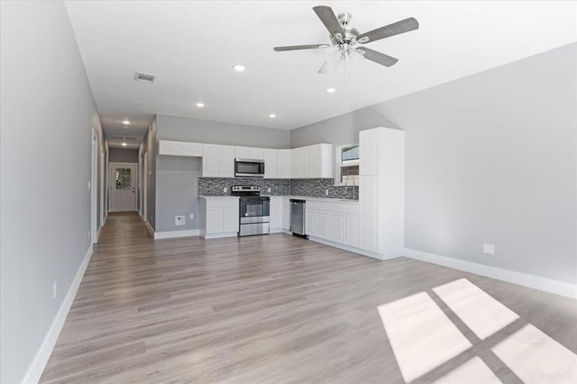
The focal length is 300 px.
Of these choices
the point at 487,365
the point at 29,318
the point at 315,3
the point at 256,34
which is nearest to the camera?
the point at 29,318

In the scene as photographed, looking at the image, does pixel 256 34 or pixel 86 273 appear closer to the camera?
pixel 256 34

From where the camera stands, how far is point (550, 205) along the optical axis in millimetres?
3400

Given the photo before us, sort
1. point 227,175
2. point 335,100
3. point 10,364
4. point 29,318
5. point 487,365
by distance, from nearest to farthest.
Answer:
point 10,364, point 29,318, point 487,365, point 335,100, point 227,175

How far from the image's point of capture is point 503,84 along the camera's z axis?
3.80 meters

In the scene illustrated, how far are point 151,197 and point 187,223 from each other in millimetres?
1340

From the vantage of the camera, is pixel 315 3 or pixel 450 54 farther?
pixel 450 54

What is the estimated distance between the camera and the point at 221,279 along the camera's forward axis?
372cm

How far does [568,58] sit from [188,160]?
6445 mm

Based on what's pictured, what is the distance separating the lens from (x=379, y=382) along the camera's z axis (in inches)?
71.4

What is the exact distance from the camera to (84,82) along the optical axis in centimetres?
393

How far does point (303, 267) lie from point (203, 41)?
3.09 meters

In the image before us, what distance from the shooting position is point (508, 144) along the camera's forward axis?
3.75 meters

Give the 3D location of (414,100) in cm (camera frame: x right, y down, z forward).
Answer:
(203, -147, 486)

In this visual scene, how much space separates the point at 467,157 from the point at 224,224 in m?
4.70

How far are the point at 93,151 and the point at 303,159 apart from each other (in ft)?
13.8

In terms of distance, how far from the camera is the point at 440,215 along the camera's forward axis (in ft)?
14.8

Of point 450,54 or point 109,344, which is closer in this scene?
point 109,344

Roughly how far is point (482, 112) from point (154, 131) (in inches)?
243

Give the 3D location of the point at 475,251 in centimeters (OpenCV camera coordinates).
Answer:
(254, 81, 410)

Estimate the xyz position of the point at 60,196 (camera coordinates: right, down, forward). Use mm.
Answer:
(-1923, 41, 2543)

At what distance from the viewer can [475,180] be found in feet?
13.4

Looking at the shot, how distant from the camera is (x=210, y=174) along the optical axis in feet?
21.9
